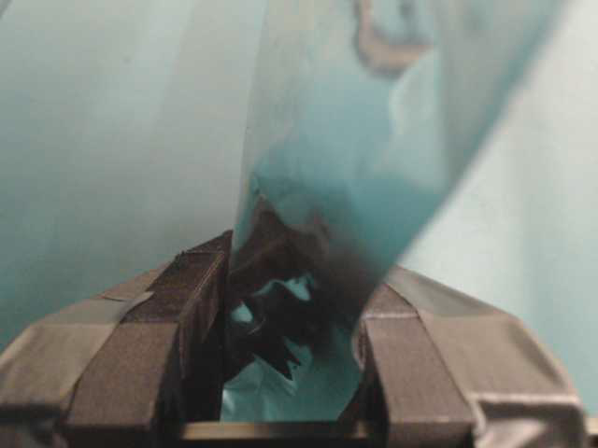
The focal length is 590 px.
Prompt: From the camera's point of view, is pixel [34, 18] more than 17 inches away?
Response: No

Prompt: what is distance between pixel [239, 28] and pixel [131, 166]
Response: 2.8 inches

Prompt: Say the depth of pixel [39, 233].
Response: 6.4 inches

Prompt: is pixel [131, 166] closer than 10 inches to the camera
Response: Yes

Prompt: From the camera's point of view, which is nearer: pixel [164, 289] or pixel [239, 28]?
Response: Pixel [164, 289]

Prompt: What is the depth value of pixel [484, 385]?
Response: 2.8 inches

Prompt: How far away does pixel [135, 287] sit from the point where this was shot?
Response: 4.0 inches

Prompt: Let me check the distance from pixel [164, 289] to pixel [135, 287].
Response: 0.2 inches

